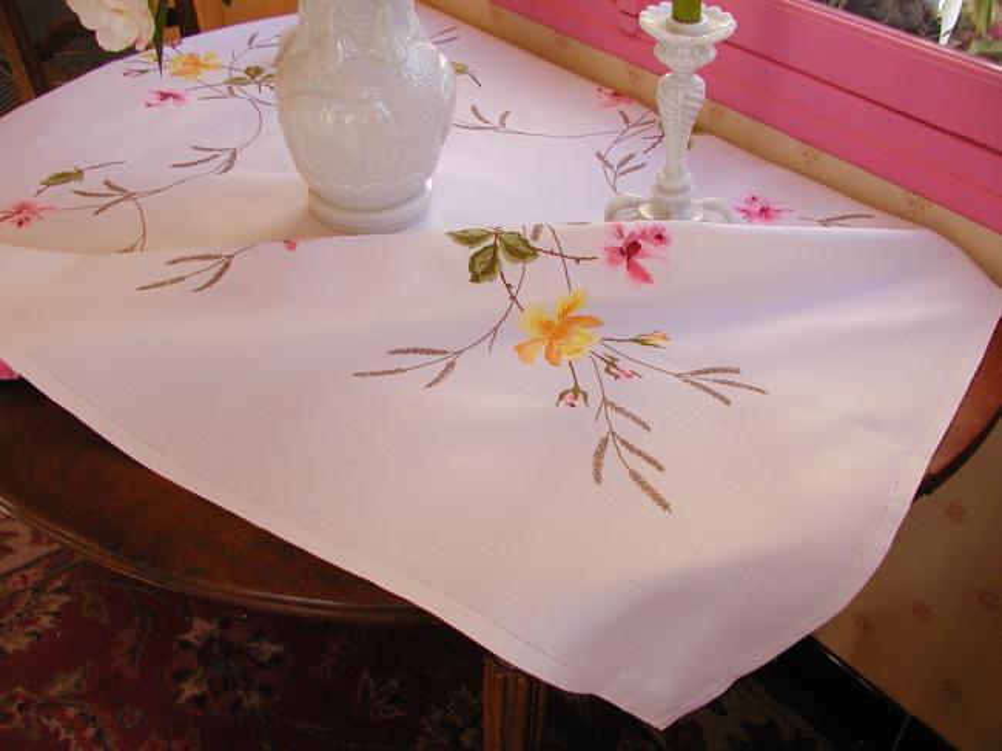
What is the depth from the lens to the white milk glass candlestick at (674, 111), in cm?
83.0
